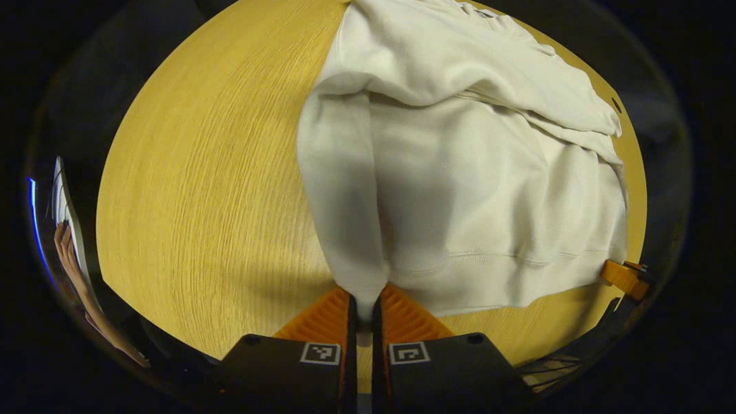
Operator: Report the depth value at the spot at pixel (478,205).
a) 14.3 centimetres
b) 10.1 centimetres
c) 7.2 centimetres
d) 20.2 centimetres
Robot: a) 14.3 centimetres
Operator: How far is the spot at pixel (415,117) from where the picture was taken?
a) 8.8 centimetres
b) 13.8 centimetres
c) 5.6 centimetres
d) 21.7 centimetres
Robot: b) 13.8 centimetres
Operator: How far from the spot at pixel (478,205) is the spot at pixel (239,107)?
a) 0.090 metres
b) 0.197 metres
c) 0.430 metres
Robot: b) 0.197 metres
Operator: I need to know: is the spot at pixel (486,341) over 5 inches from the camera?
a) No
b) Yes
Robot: a) No
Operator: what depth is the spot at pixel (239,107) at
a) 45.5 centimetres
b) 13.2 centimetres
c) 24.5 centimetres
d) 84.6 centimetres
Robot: b) 13.2 centimetres
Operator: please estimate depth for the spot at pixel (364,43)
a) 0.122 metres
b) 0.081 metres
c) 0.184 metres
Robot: a) 0.122 metres
